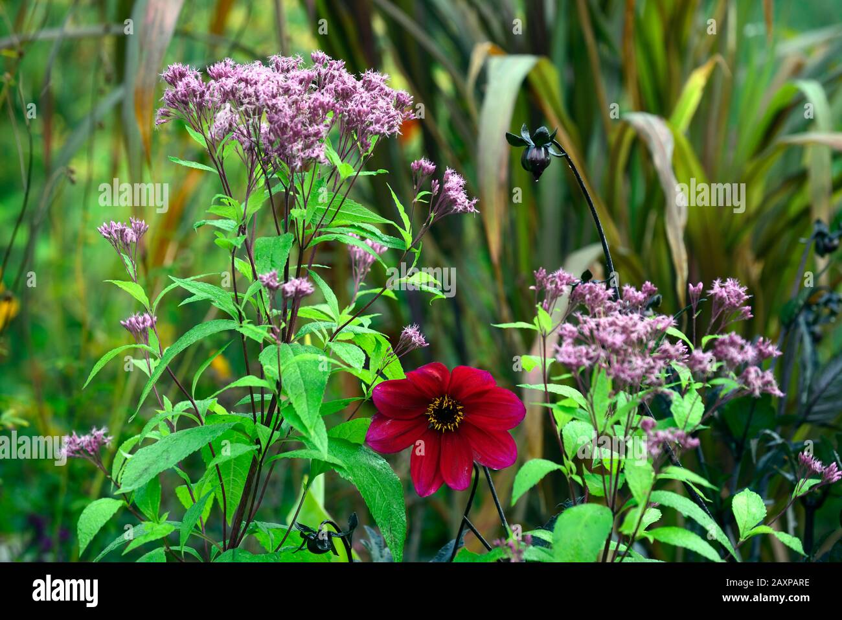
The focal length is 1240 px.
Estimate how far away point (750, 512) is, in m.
0.714
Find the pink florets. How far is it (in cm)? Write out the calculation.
Pixel: (285, 107)
Edges: (163, 100), (411, 112)
Size in pixels = √((411 - 163)² + (112 - 100)²) = 248 px
Physical size ≈ 13.8 cm
Distance from the camera = focal length · physical size / size in pixels = 1240 · 13.8 / 248 = 69.0 cm
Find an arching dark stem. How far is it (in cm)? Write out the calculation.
Pixel: (596, 221)
Edges: (556, 142), (618, 297)
Size in pixels = √((618 - 556)² + (297 - 142)²) = 167 px
Physical size ≈ 9.9 cm
Distance from the camera = focal length · physical size / size in pixels = 1240 · 9.9 / 167 = 73.5 cm
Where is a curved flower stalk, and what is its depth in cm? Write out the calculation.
Pixel: (539, 163)
Edges: (523, 125), (619, 297)
Size in pixels = √((619 - 523)² + (297 - 125)²) = 197 px
Physical size ≈ 11.6 cm
Distance from the camera = focal length · physical size / size in pixels = 1240 · 11.6 / 197 = 73.0 cm
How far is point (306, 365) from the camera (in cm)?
67.3
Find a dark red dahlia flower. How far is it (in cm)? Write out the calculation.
Pixel: (446, 424)
Edges: (372, 418), (513, 427)
Size in pixels = √((513 - 372)² + (427 - 418)²) = 141 px
Physical size ≈ 8.5 cm
Distance from the camera = focal length · physical size / size in pixels = 1240 · 8.5 / 141 = 74.8 cm
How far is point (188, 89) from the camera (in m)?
0.697
